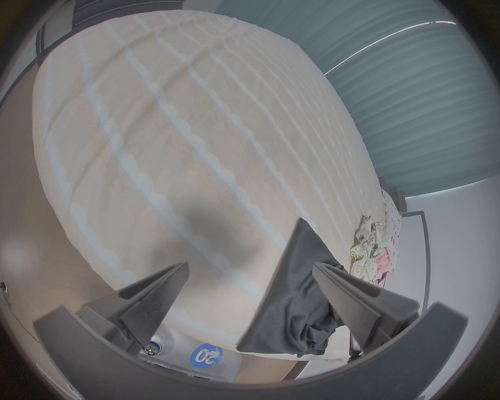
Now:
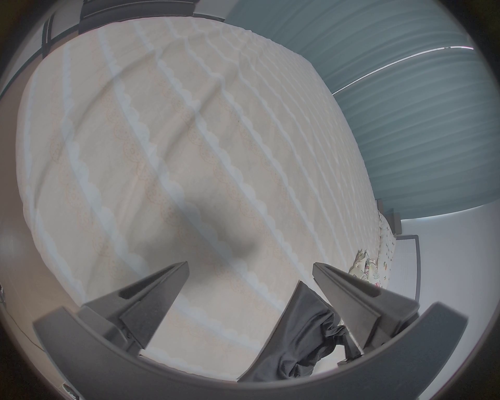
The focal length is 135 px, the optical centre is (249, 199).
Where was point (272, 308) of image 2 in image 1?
[270, 241]
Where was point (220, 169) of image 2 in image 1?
[209, 100]
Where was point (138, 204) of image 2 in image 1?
[139, 116]
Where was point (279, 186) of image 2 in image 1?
[266, 122]
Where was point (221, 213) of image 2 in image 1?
[210, 130]
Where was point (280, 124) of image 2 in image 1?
[264, 81]
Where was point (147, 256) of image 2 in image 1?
[138, 155]
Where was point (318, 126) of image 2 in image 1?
[306, 91]
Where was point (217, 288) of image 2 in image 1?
[204, 197]
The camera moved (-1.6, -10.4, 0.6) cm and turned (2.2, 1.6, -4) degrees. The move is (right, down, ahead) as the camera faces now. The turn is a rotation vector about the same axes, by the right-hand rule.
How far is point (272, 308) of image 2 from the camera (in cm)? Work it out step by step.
Same point in image 1: (270, 241)
Lens distortion: too large to triangulate
Depth by eye: about 17.6 cm
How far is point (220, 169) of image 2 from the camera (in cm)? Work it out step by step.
Same point in image 1: (209, 100)
Lens distortion: too large to triangulate
Depth by eye: about 16.5 cm
